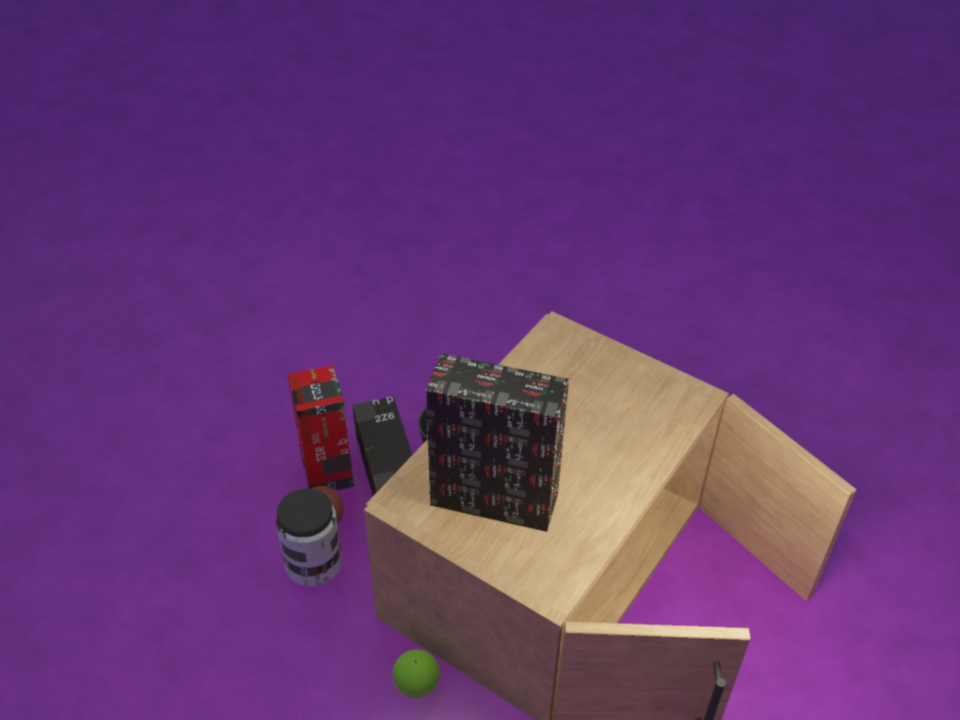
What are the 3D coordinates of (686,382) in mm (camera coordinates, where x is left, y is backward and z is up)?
(-284, -1517, -31)

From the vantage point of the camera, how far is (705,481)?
1635 mm

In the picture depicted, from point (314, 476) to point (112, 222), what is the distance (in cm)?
81.1

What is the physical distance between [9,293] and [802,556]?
144.1 centimetres

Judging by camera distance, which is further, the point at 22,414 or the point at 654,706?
the point at 22,414

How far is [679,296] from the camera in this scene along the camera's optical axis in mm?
2012

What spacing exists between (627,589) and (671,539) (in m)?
0.11

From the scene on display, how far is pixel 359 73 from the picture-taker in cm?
253.4

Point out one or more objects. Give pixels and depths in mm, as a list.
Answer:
- jar [309,537]: 1493 mm

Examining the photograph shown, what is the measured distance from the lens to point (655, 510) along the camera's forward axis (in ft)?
5.42

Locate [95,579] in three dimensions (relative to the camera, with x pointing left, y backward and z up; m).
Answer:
(0.552, -1.580, -0.315)

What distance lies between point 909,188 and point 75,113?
5.836 feet

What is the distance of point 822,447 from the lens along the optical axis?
5.787 feet

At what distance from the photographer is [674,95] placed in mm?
2481

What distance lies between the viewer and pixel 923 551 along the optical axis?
1626 millimetres

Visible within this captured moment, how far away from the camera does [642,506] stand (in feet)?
4.49

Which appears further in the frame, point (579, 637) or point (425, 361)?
point (425, 361)

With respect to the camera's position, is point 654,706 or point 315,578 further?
point 315,578
